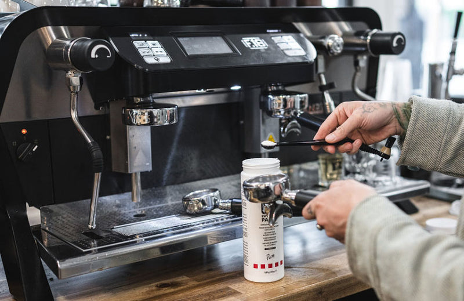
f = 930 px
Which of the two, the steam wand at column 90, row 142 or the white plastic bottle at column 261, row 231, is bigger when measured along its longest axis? the steam wand
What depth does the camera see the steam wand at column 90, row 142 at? approx. 1.42 m
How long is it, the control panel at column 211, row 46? approx. 0.34 m
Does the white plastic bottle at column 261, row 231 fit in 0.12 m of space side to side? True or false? true
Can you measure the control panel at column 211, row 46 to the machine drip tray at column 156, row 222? approx. 0.31 m
